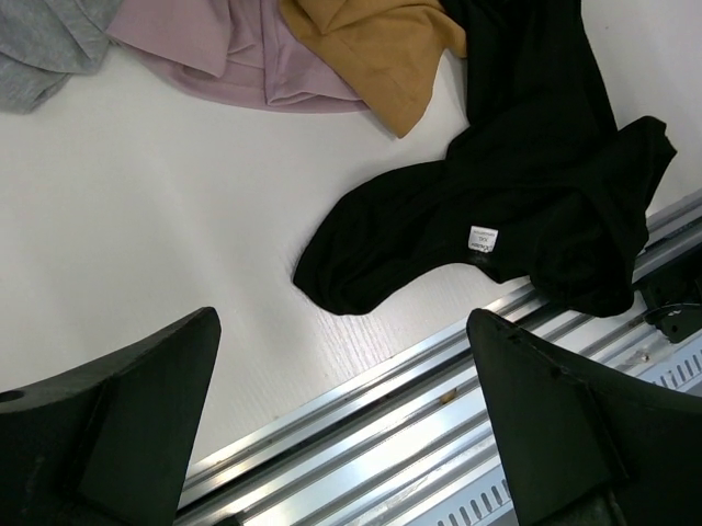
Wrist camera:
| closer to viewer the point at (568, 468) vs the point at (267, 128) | the point at (568, 468) |
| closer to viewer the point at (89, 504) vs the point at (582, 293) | the point at (89, 504) |
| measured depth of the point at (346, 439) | 13.4 inches |
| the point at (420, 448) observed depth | 13.9 inches |
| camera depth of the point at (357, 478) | 13.4 inches |
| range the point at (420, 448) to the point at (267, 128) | 11.4 inches |
